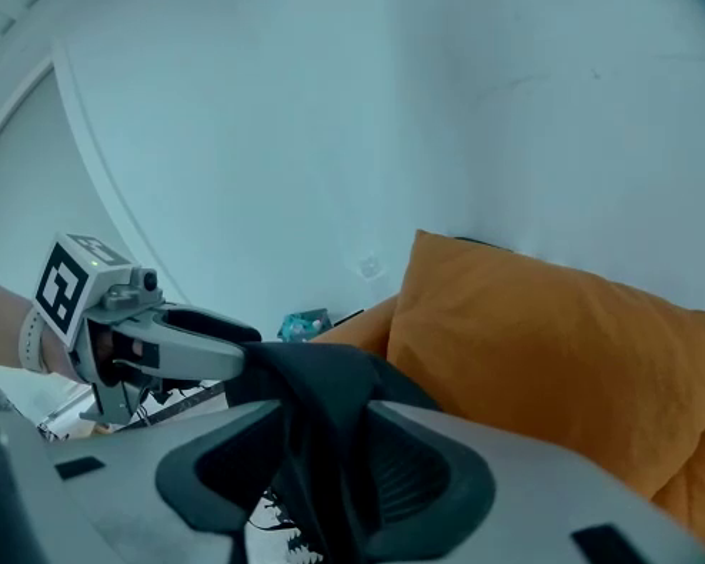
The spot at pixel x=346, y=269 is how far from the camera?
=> 1127 millimeters
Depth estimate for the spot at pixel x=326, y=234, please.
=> 1061 millimeters
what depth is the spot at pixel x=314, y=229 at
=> 1028 millimeters
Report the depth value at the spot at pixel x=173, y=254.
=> 814 millimeters
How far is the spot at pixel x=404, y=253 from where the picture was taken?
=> 796 millimeters
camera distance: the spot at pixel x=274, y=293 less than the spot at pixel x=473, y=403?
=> no
